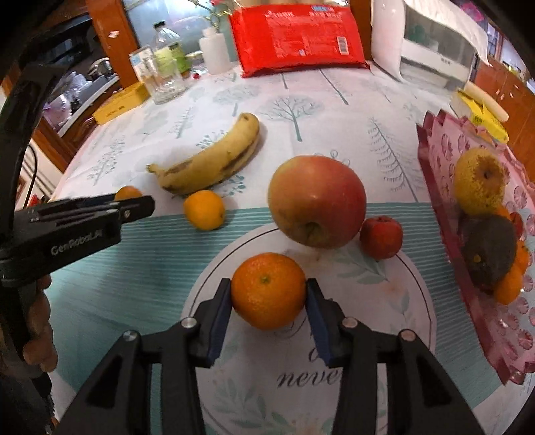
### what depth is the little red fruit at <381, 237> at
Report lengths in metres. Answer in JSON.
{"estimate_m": 0.123}

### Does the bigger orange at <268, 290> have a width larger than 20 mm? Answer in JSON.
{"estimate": true}

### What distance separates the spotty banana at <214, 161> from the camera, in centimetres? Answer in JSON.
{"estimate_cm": 17.6}

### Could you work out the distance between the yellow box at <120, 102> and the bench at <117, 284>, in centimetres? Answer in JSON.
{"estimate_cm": 49.1}

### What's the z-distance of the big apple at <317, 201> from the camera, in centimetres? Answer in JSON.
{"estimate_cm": 11.1}

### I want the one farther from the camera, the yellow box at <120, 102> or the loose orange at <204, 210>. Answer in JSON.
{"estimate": "yellow box"}

